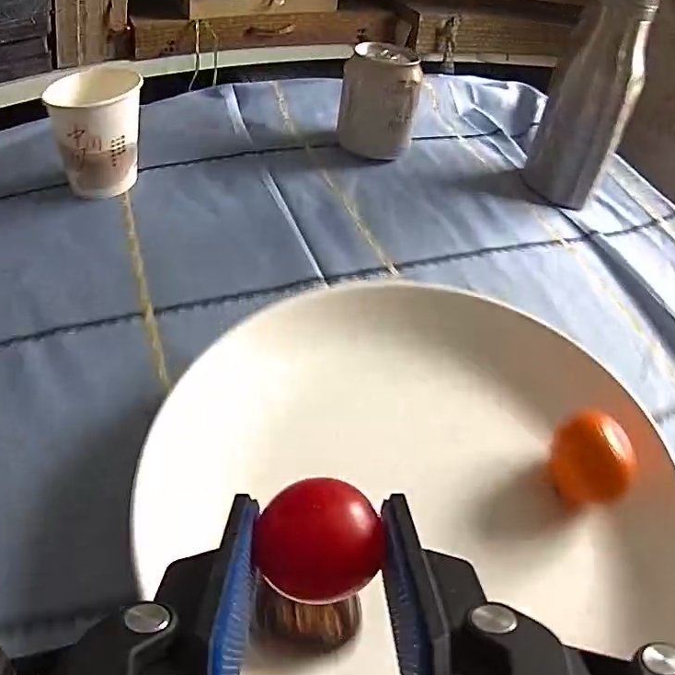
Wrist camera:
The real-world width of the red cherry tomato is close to 1 inch.
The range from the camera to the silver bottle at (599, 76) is 14 inches.
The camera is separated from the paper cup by 13 inches.
